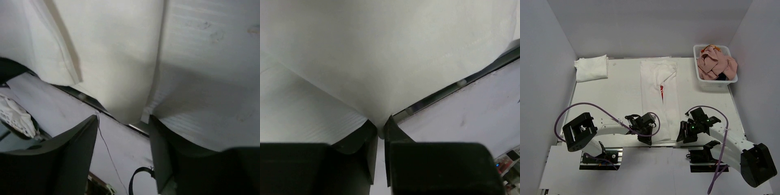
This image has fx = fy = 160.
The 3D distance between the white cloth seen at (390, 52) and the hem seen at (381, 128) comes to 6.6 centimeters.
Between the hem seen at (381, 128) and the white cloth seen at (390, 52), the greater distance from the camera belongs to the hem.
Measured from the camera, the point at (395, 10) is 8.9 centimeters away.
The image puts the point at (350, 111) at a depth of 12.8 centimeters.
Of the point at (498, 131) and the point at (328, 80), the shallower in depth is the point at (328, 80).
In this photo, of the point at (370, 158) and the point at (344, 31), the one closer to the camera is the point at (344, 31).
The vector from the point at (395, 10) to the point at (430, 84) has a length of 6.8 centimeters.
